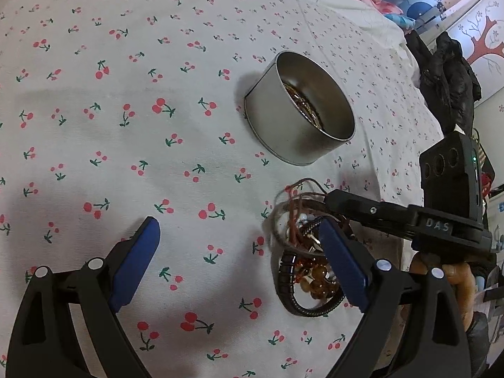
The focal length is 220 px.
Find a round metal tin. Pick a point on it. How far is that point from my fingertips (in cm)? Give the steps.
Where the fingertips would meet: pixel (237, 217), depth ≈ 13.1 cm
Round metal tin: pixel (301, 119), depth ≈ 14.9 cm
Forward = object depth − fingertip depth = 14.9 − 13.1 = 1.8 cm
Right of the fingertips ≈ 4.5 cm
Down from the fingertips ≈ -6.4 cm
Straight-line distance = √(forward² + right² + down²) = √(1.8² + 4.5² + (-6.4)²) = 8.0 cm
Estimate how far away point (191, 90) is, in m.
0.17
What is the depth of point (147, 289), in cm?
9.6
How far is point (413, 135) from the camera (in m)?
0.36
